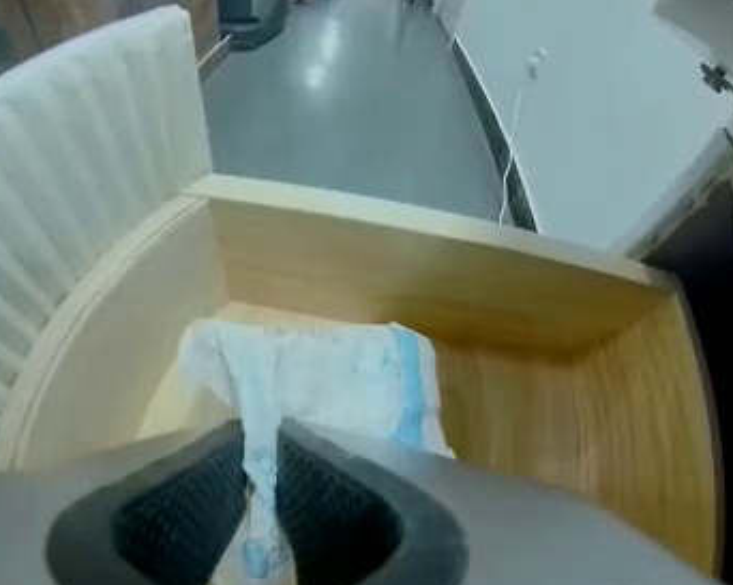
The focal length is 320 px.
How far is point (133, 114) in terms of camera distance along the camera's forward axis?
79mm

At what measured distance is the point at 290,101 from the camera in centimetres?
119.6

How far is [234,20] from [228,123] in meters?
0.787

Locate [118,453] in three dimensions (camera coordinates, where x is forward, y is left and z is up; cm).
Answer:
(6.4, 6.1, -4.5)

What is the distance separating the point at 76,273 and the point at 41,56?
7.6 cm

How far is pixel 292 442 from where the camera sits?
9.2 cm

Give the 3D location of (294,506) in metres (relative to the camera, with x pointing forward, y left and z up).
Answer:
(0.096, 0.019, -0.071)

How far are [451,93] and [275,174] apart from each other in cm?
115.4

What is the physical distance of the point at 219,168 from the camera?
92.2 centimetres

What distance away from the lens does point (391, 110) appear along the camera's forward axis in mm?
1324

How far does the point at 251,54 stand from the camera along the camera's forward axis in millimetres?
1370

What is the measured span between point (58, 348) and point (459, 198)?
1174mm

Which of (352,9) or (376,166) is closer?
(376,166)

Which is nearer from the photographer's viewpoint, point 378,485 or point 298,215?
point 378,485

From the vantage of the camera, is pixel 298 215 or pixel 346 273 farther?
pixel 346 273

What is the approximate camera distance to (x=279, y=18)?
149.0 cm

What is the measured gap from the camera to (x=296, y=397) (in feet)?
0.351

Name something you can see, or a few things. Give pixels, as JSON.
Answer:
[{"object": "wooden drawer", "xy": [607, 363]}]
